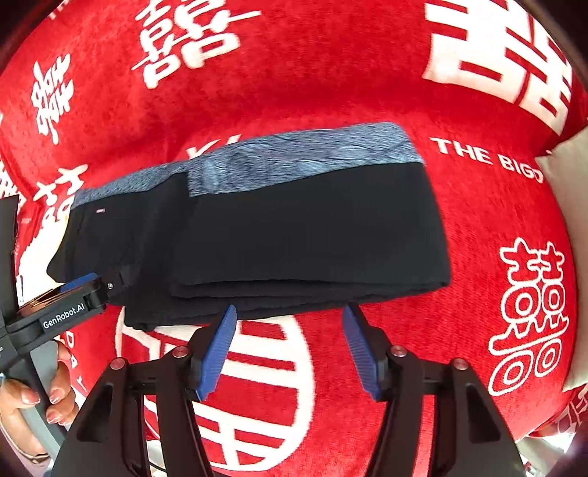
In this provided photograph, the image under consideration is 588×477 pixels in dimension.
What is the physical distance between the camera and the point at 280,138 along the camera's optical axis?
0.677 ft

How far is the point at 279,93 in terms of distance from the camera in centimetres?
23.1

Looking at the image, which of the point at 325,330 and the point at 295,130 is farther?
the point at 295,130

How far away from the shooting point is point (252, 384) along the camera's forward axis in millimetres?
169

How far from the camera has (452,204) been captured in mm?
185

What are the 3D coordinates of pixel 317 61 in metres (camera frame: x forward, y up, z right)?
(0.182, 0.205, 0.031)

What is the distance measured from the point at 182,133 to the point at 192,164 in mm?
135

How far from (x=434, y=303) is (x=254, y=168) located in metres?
0.199

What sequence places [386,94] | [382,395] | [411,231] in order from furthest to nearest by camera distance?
[386,94], [411,231], [382,395]

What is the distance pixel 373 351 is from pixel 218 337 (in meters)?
0.063

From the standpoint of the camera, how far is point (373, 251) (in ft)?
0.495

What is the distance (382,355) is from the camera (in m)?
0.071

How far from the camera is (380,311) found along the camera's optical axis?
0.557ft

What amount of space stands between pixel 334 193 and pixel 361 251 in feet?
0.165

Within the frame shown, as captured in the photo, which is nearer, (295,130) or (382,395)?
(382,395)

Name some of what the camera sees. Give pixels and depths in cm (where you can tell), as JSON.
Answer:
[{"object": "beige cushion", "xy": [566, 176]}, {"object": "red plush blanket", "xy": [367, 91], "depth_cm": 21.5}]

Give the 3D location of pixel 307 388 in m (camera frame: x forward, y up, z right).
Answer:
(0.161, -0.115, 0.015)

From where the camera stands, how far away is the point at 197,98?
0.762 ft
